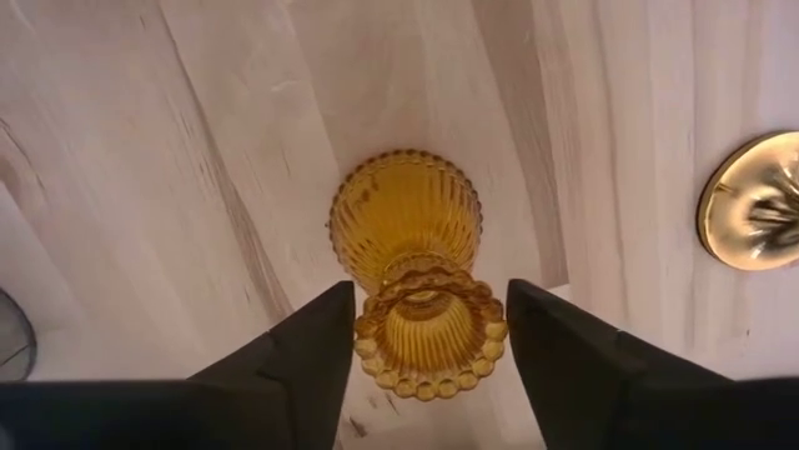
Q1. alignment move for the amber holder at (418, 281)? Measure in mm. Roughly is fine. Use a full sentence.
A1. To center the amber holder at (418, 281) on the tool axis, the gripper moves 5 mm to the left and 9 mm up.

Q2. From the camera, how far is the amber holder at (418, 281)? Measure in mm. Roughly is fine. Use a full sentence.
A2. The distance from the camera to the amber holder at (418, 281) is 98 mm.

